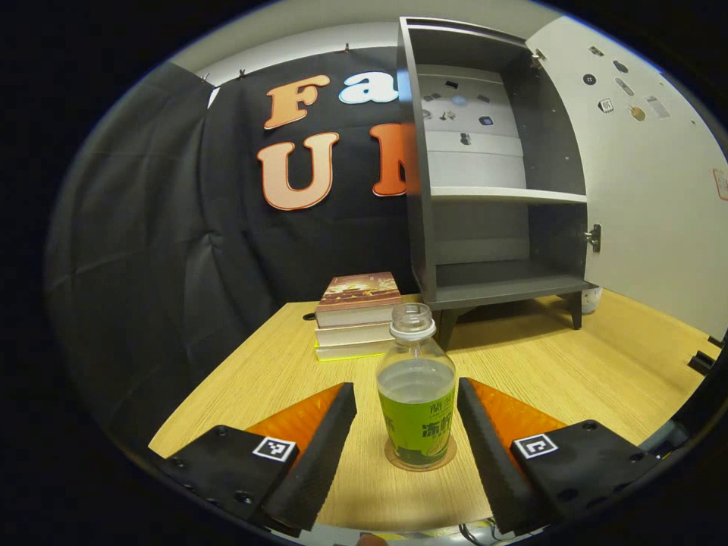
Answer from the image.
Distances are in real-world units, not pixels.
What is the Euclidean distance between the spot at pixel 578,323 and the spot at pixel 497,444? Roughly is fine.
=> 54 cm
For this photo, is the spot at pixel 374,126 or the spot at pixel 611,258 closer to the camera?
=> the spot at pixel 611,258
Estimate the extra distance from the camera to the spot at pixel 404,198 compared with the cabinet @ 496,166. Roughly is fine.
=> 20 cm
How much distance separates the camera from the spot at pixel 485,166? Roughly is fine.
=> 57 cm
